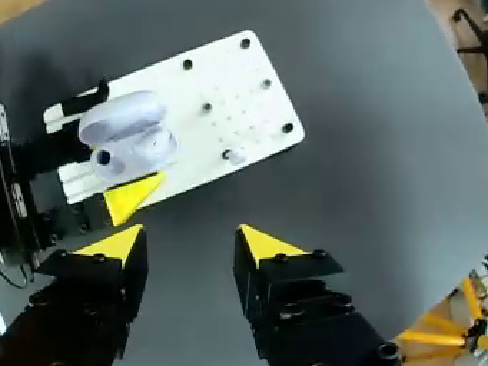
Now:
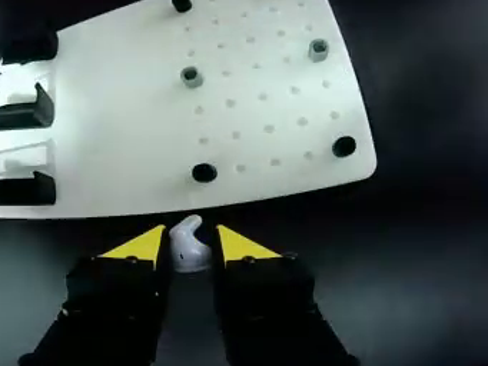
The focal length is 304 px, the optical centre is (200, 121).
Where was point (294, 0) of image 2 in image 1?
[249, 57]
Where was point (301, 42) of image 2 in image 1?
[257, 80]
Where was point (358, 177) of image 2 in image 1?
[296, 141]
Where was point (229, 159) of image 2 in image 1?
[236, 145]
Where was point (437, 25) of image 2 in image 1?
[326, 56]
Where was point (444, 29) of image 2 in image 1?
[330, 57]
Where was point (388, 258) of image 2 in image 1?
[322, 176]
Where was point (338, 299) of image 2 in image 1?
[305, 201]
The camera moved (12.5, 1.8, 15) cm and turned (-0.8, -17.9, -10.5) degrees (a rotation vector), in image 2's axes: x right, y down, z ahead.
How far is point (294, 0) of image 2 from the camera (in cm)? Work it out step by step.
Match in image 1: (249, 57)
Lens distortion: too large to triangulate
Depth: about 18.7 cm
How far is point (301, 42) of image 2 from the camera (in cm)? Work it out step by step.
Match in image 1: (257, 80)
Lens distortion: too large to triangulate
Depth: about 18.0 cm
